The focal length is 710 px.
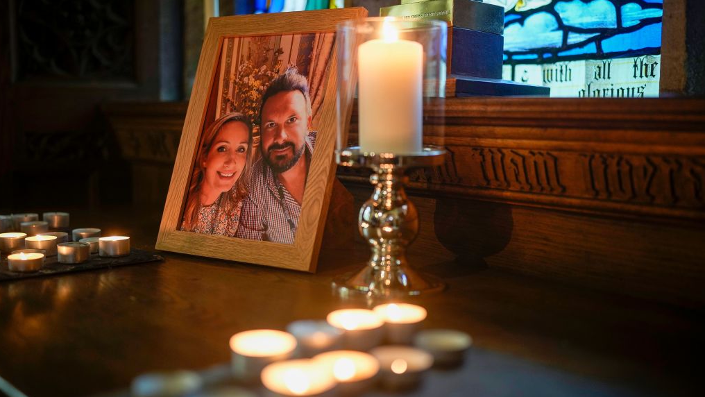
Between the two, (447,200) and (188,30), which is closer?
(447,200)

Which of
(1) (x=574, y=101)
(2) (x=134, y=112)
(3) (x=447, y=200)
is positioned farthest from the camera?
(2) (x=134, y=112)

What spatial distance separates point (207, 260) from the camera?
1278 millimetres

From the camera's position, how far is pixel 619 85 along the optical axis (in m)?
1.51

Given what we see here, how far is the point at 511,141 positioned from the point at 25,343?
77 centimetres

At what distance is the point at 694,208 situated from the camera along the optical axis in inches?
38.7

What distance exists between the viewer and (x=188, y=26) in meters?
2.64

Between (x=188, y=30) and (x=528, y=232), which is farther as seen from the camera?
(x=188, y=30)

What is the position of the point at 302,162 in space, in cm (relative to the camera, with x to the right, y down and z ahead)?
(-9, -6, 124)

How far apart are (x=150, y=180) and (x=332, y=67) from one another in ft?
4.19

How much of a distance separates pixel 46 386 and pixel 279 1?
1980 mm

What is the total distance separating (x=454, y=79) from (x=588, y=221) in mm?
344

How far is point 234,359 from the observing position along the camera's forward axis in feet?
2.32

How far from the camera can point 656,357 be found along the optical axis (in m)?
0.79

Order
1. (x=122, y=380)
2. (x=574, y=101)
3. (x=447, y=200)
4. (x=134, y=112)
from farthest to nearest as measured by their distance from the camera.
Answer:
(x=134, y=112), (x=447, y=200), (x=574, y=101), (x=122, y=380)

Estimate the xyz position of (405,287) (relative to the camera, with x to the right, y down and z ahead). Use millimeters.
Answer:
(78, 131, 1054)

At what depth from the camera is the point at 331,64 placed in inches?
49.3

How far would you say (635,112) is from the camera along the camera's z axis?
98cm

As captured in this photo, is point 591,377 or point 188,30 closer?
point 591,377

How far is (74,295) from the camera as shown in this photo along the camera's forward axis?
1.03 meters

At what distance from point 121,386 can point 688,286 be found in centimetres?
77

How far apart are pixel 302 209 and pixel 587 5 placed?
0.83 meters

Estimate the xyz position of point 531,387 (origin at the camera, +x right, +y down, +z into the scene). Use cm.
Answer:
(17, 18, 69)
